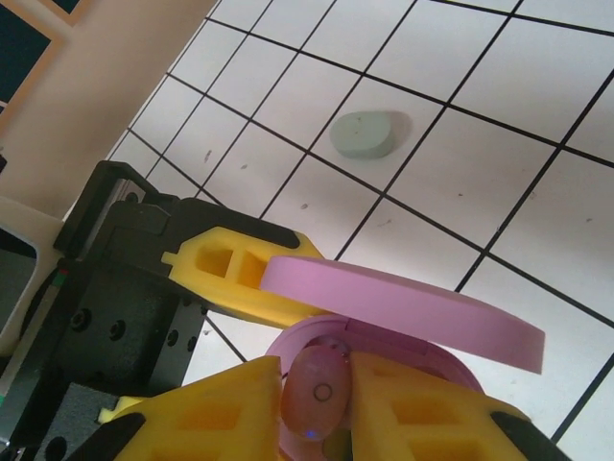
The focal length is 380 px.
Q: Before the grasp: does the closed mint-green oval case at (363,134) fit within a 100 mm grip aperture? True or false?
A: true
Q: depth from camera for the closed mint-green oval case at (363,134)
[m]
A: 0.342 m
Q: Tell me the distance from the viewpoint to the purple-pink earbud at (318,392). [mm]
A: 81 mm
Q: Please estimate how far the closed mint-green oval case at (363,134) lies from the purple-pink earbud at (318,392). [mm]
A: 293 mm
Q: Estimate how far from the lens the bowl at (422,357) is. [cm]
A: 9.4 cm
